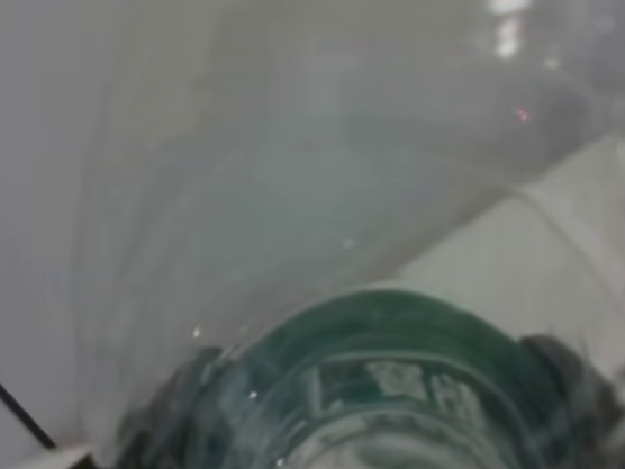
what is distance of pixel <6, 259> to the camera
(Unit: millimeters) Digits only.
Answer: 266
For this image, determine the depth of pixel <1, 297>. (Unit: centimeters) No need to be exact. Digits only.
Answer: 27
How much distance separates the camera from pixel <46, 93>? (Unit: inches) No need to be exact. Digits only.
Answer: 10
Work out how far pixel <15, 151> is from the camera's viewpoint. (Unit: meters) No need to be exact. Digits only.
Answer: 0.26
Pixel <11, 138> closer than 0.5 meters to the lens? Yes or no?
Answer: Yes.
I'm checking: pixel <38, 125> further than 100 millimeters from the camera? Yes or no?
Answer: Yes.
